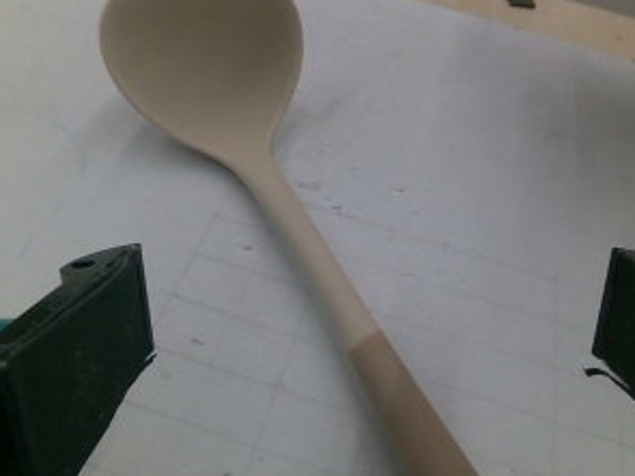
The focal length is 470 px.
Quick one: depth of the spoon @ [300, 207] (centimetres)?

19.7

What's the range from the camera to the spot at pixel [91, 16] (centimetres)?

27.4

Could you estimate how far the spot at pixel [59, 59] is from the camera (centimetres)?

24.7

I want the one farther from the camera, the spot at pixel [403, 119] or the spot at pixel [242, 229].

spot at pixel [403, 119]

